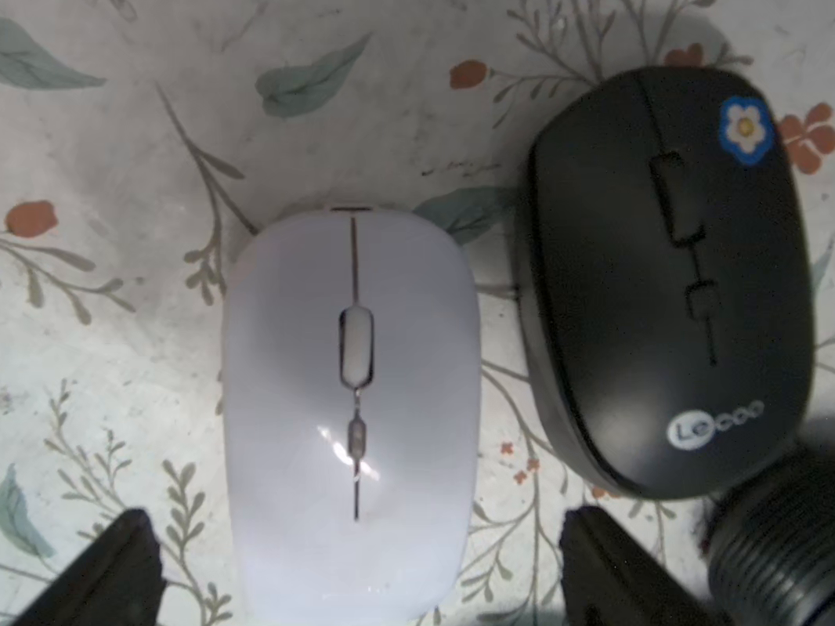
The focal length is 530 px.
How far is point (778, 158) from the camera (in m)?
0.108
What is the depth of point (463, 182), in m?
0.124
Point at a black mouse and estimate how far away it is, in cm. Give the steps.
Position in the image: (661, 231)
Edge pixels: (640, 70), (687, 496)
Apparent span = sqrt((687 - 640)**2 + (496 - 70)**2) = 429 px
Actual span ~ 8.9 cm
Depth = focal length * actual span / apparent span = 530 * 8.9 / 429 = 11.0 cm
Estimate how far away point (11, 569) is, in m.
0.145
